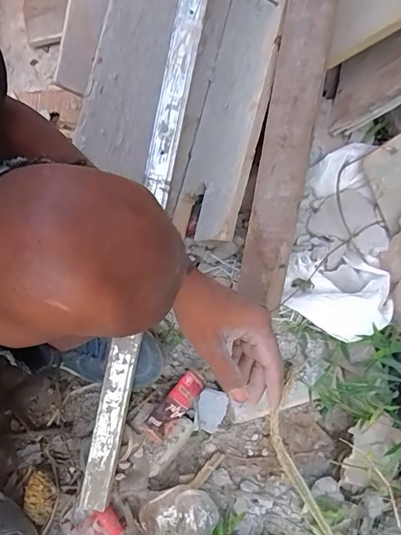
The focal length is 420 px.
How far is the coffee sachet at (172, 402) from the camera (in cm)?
57.7
